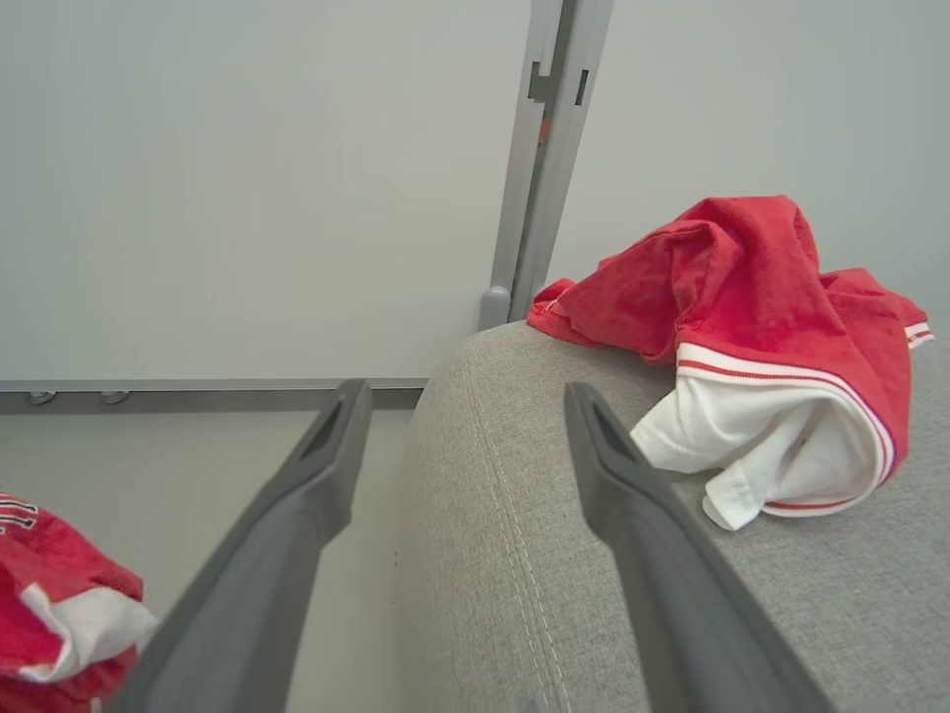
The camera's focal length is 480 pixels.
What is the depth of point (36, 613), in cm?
15.1
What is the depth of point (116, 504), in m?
0.627
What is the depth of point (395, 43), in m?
0.494
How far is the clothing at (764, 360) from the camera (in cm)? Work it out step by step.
True size ≈ 15.4 cm
Edges: (652, 232), (875, 487)
Size in the image = √((875 - 652)² + (487 - 232)²) = 339 px
Depth = focal length × true size / size in the image = 480 × 15.4 / 339 = 21.8 cm
